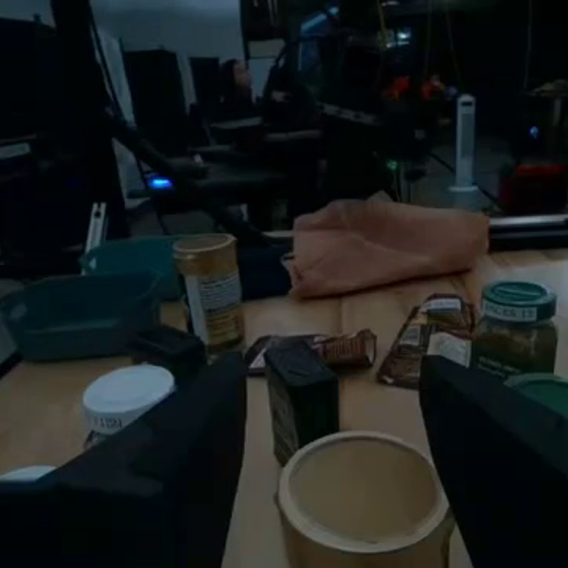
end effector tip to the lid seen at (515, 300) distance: 24 centimetres
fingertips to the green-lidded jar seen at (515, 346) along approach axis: 19 centimetres
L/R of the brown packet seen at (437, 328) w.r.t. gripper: Right
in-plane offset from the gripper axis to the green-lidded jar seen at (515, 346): 13 centimetres right, then 9 centimetres down
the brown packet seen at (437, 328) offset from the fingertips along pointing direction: 34 centimetres
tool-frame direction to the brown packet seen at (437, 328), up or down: Down
